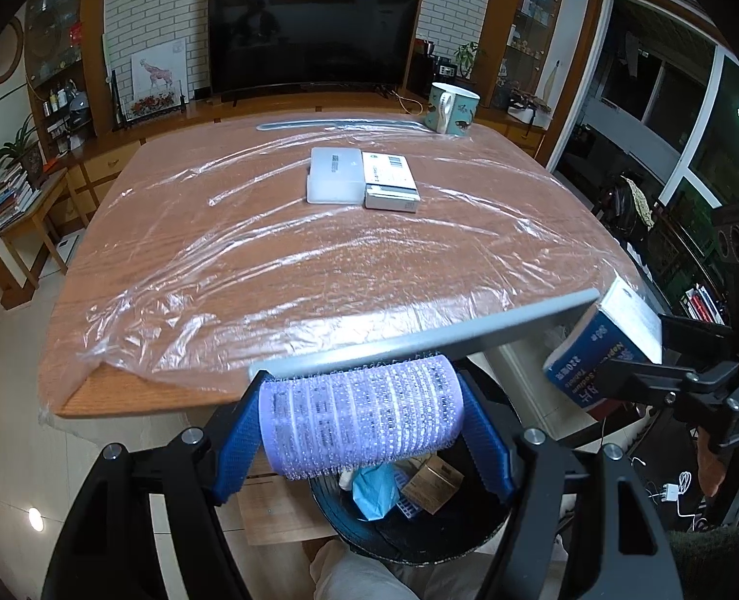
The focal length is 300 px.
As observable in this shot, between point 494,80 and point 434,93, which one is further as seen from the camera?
point 494,80

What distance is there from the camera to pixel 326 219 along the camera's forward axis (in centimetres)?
25.7

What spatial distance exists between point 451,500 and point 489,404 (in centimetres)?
33.1

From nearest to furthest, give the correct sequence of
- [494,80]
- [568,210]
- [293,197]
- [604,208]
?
[293,197]
[568,210]
[604,208]
[494,80]

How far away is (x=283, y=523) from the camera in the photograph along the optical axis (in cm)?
36.6

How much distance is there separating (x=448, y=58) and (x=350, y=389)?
8.302ft

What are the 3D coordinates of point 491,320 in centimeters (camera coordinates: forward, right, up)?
(18.7, 8.1, -1.3)

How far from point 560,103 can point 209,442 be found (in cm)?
306.3

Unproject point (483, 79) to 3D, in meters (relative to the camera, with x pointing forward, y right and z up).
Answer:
(1.887, 0.967, 1.850)

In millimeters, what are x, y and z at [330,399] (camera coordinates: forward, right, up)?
(94, -13, -32)

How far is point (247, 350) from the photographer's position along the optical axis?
0.566 feet

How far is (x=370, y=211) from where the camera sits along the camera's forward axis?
27.2cm

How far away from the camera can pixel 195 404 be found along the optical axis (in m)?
0.153

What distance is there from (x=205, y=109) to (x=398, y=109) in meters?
1.178

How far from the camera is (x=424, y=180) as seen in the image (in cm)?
32.6

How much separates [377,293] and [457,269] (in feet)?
0.244

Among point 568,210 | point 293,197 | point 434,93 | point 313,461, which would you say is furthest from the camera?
point 434,93

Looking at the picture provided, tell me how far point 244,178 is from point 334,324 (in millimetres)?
211

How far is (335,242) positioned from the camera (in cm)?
23.9

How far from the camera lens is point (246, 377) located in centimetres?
16.3

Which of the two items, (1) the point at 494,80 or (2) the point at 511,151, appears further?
(1) the point at 494,80

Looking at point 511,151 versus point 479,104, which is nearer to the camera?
point 511,151

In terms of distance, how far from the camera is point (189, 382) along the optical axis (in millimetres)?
153
